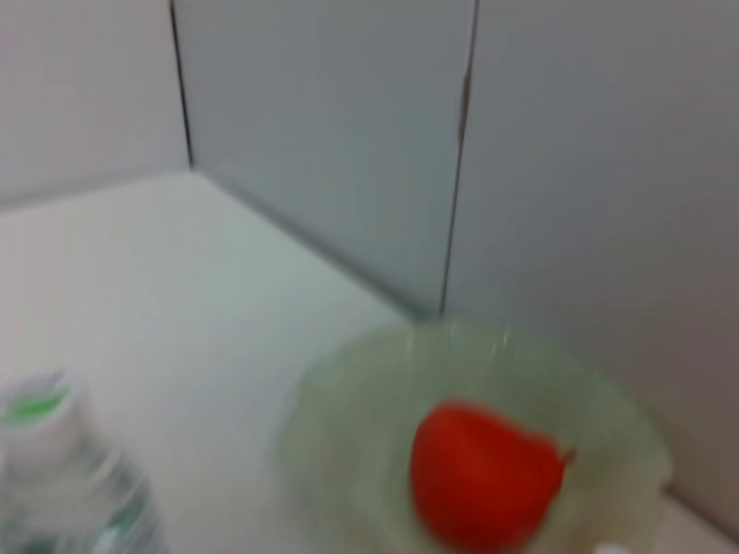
<question>What's the range from the camera to the spot at 679,178, in meters? Answer in a sentence.</question>
<answer>In camera coordinates, the spot at 679,178 has a depth of 0.369 metres.</answer>
<question>Where along the depth axis is the spot at 344,334, counting from the camera, in meters? Answer in a sentence.</question>
<answer>Relative to the camera, the spot at 344,334 sits at a depth of 0.565 metres.</answer>
<question>From this vantage point, how far off is the spot at 497,464, in meters? Answer in a sentence.</question>
<answer>The camera depth at the spot at 497,464 is 0.368 metres.</answer>
<question>camera to the spot at 350,308 distance pls
(Unit: meters) Answer in a sentence.</question>
<answer>Seen from the camera, the spot at 350,308 lies at a depth of 0.595 metres.</answer>
